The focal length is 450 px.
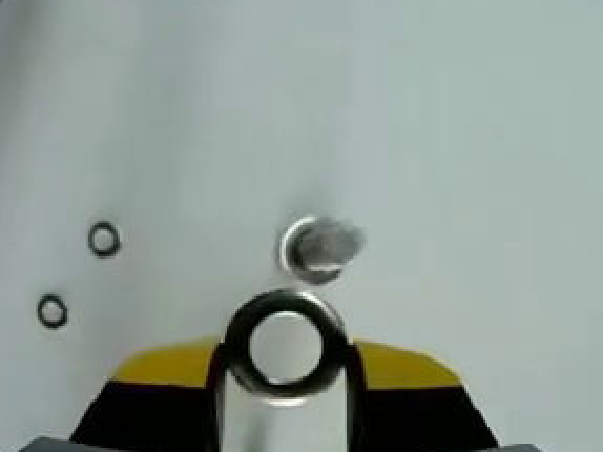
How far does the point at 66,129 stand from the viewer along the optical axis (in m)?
0.225

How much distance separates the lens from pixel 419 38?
273mm

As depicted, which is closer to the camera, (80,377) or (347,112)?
(80,377)

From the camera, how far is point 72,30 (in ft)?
0.757

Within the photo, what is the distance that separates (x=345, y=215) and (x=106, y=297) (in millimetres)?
139

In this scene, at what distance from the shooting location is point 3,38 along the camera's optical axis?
8.70 inches

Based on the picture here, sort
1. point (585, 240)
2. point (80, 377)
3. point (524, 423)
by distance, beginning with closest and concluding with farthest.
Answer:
point (80, 377)
point (524, 423)
point (585, 240)

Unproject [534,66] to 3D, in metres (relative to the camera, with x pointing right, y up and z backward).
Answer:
(0.182, 0.114, -0.293)

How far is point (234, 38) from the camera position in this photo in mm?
249

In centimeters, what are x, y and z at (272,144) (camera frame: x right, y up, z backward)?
(-1.6, 4.6, -24.6)

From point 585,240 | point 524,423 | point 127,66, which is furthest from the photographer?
point 585,240

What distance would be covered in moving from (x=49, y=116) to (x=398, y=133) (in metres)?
0.209

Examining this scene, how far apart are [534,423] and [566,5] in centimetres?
34.2

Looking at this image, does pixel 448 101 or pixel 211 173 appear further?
pixel 448 101

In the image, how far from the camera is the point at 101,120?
0.752 ft

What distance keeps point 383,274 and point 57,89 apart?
0.219m

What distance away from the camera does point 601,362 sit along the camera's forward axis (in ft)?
0.918

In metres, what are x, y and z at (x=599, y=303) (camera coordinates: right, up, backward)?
(0.227, -0.069, -0.284)

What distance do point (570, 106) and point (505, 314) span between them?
170mm

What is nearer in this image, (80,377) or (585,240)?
(80,377)

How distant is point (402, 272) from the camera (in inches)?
9.98

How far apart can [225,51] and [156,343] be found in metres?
0.172

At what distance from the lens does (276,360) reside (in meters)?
0.234
